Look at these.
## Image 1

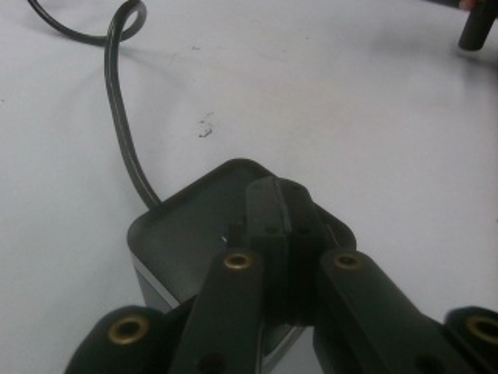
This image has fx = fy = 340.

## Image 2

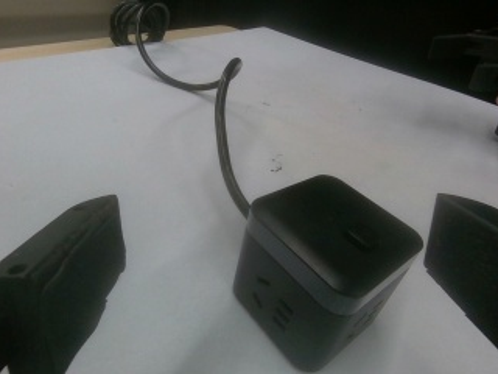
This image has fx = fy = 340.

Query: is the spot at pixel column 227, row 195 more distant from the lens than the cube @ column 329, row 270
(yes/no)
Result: yes
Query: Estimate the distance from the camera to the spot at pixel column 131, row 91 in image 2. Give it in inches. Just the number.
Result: 13.5
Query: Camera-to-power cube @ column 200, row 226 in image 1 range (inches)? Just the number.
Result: 3.7
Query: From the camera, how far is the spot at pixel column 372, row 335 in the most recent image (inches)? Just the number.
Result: 6.8
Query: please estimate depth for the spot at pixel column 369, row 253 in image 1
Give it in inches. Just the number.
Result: 7.1
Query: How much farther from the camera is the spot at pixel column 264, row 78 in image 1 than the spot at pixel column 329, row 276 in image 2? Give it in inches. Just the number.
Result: 6.8
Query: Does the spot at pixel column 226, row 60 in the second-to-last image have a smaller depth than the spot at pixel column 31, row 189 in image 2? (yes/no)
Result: no
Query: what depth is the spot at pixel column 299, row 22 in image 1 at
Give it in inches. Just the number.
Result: 15.4
